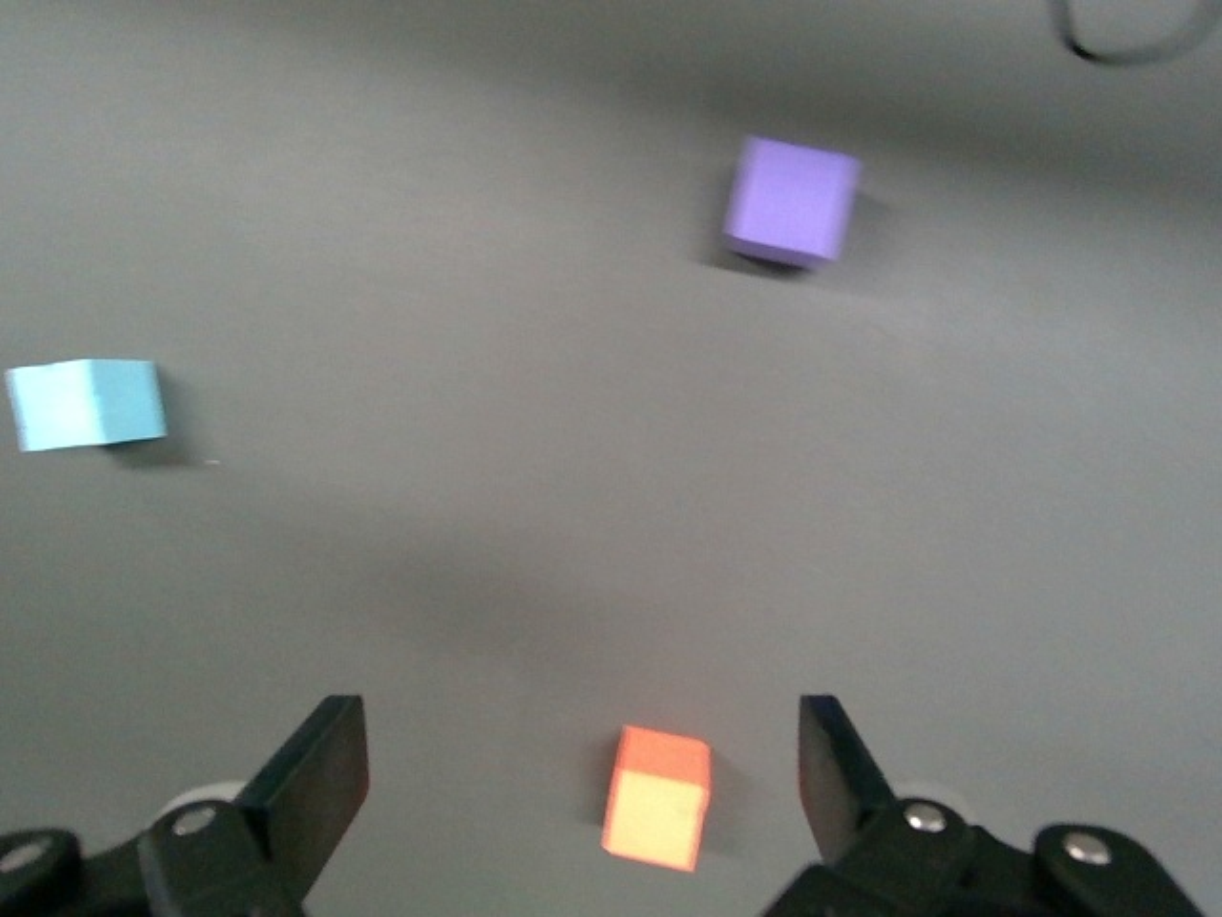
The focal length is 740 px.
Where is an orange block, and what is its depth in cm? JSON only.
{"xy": [659, 795], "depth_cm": 49.8}
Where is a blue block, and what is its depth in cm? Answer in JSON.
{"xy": [86, 402], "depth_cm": 50.8}
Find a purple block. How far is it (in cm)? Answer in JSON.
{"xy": [791, 197], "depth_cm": 44.7}
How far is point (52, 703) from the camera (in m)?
0.606
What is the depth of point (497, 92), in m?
0.513
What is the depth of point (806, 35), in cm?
48.9
